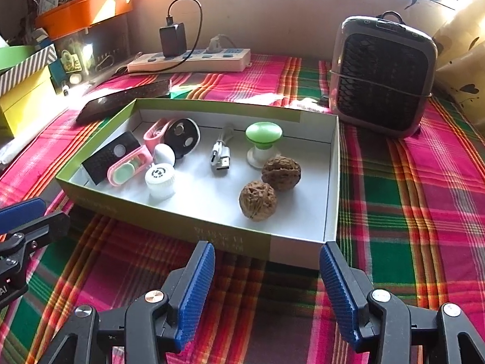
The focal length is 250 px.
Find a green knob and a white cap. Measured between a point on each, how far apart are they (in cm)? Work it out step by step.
Green knob: pixel (263, 141), depth ≈ 21.0 cm
White cap: pixel (160, 179), depth ≈ 19.3 cm
Difference across the image ≈ 8.9 cm
Depth difference = 21.0 - 19.3 = 1.7 cm
Distance = √(difference across the image² + depth difference²) = √(8.9² + 1.7²) = 9.1 cm
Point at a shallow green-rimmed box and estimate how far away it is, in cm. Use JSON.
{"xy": [168, 220], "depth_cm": 15.9}
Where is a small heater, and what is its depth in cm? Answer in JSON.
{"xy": [383, 77], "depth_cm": 22.7}
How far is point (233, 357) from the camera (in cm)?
12.0
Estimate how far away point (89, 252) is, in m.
0.163
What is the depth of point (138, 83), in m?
0.405
